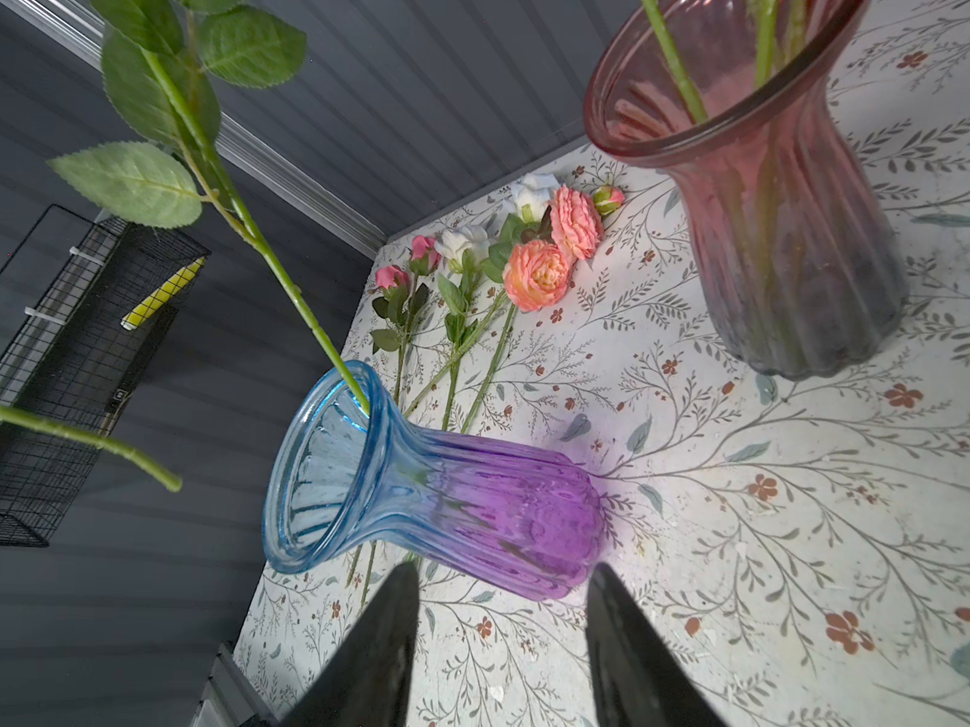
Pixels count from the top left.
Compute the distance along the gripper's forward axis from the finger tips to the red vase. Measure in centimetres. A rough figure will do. Close to 13 centimeters.
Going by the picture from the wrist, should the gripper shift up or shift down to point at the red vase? Move the hand up.
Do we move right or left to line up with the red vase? That's right.
